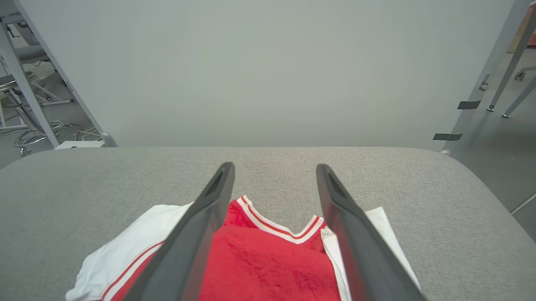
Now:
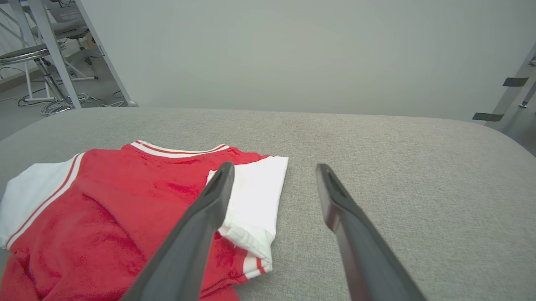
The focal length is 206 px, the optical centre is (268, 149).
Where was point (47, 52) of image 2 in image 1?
[15, 84]
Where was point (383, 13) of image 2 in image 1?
[338, 48]
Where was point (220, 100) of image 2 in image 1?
[193, 130]
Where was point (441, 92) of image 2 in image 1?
[401, 116]
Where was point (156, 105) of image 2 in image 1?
[129, 135]
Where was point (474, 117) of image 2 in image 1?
[434, 137]
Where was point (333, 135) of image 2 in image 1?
[290, 179]
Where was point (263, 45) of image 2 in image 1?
[228, 79]
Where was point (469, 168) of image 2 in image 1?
[415, 210]
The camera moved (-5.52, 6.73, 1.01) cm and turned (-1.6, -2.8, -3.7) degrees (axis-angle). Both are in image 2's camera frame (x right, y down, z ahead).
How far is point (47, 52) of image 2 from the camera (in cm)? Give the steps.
In image 1: (15, 84)
Lens distortion: too large to triangulate
Depth ~ 105.1 cm
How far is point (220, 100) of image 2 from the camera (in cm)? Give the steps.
In image 1: (193, 130)
Lens distortion: small
With the camera's turn undone = (193, 130) rotated by (1.6, 2.8, 3.7) degrees = (206, 120)
Disparity in y = 120 - 100 = 20 px
Pixels from centre = 120 - 149 = -29 px
Depth = (focal length * move down - pixels from centre * move ahead) / disparity = (206 * 6.73 - (-29) * 1.01) / 20 = (1386.38 - (-29.29)) / 20 = 1415.67 / 20 = 70.8 cm
